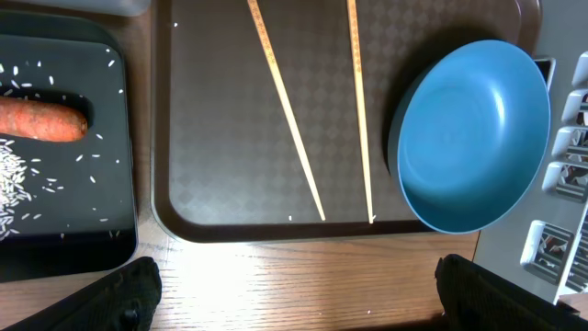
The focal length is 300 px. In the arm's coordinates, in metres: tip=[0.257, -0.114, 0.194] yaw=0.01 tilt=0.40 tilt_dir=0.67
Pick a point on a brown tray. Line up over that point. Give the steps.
Brown tray: pixel (230, 187)
Where the gripper would land: (227, 158)
Gap right in the image ≈ 0.001 m
Gap up in the image ≈ -0.028 m
Image right, in the arm's axes = (cos(yaw), sin(yaw)) = (cos(0.01), sin(0.01)) = (1.000, 0.010)
Image up, in the arm's axes = (-sin(yaw), cos(yaw)) = (-0.010, 1.000)
Move = gap right × image right + gap up × image up = 0.001 × (1.000, 0.010) + (-0.028) × (-0.010, 1.000) = (0.001, -0.028) m
Target = tip + move = (0.257, -0.114) + (0.001, -0.028) = (0.258, -0.142) m
Distance to move = √(0.001² + (-0.028)²) = 0.028 m
Lined up before moving (within 0.02 m)? 0.028 ≥ 0.02, so no
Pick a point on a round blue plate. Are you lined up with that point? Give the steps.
Round blue plate: pixel (472, 142)
Where the gripper would land: (227, 158)
Gap right in the image ≈ 0.291 m
Gap up in the image ≈ 0.005 m
Image right, in the arm's axes = (cos(yaw), sin(yaw)) = (cos(0.01), sin(0.01)) = (1.000, 0.010)
Image up, in the arm's axes = (-sin(yaw), cos(yaw)) = (-0.010, 1.000)
Move = gap right × image right + gap up × image up = 0.291 × (1.000, 0.010) + 0.005 × (-0.010, 1.000) = (0.291, 0.008) m
Target = tip + move = (0.257, -0.114) + (0.291, 0.008) = (0.548, -0.106) m
Distance to move = √(0.291² + 0.008²) = 0.291 m
Lined up (within 0.02 m)? 0.291 ≥ 0.02, so no
